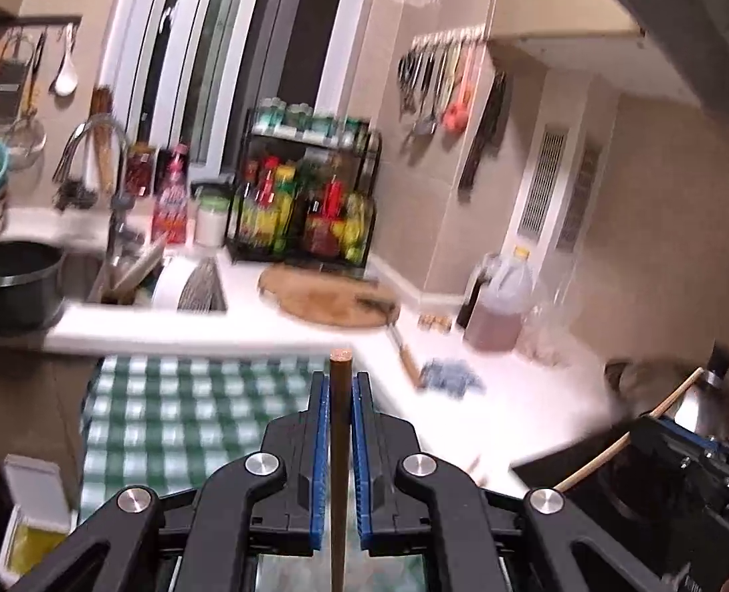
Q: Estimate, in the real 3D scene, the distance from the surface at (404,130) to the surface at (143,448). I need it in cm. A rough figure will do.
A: 101 centimeters
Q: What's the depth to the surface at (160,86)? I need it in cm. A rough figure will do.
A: 104 centimeters
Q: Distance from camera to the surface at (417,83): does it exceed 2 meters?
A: no
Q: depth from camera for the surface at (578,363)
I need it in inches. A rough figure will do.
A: 38 inches
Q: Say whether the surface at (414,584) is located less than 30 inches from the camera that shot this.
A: yes
